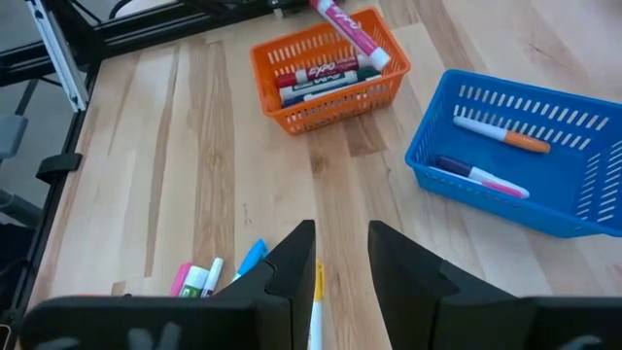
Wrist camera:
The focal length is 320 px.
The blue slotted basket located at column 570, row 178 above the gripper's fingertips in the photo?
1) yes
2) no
1
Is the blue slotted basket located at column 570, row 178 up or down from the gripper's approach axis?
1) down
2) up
1
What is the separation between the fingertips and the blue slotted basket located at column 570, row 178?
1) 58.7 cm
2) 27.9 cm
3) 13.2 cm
2
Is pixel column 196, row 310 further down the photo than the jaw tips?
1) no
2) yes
2
